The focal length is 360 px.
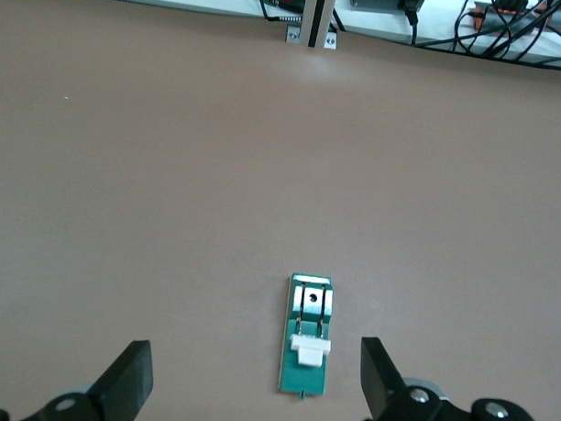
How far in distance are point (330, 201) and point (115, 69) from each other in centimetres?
35.4

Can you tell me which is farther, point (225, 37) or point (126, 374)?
point (225, 37)

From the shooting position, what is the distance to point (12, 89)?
0.472m

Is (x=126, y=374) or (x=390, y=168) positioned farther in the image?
(x=390, y=168)

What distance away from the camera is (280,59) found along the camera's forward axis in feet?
1.746

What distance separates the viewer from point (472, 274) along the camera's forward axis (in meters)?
0.431

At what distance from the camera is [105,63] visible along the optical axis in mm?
501

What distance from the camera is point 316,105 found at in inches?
19.92

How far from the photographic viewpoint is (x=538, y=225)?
466 mm

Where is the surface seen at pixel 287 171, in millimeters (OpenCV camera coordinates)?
(9, -50, 462)

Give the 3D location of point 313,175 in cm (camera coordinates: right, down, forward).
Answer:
(4.2, -4.5, 46.3)

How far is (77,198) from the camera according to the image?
0.423 meters

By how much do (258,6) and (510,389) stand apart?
62.8 centimetres

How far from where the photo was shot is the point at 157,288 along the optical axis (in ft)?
1.287

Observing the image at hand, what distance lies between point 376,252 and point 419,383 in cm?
14.9

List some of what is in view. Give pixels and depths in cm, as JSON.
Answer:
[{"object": "load switch", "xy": [306, 346], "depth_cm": 33.4}]

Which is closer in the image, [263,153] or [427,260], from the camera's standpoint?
[427,260]

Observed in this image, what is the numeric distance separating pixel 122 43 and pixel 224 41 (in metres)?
0.148
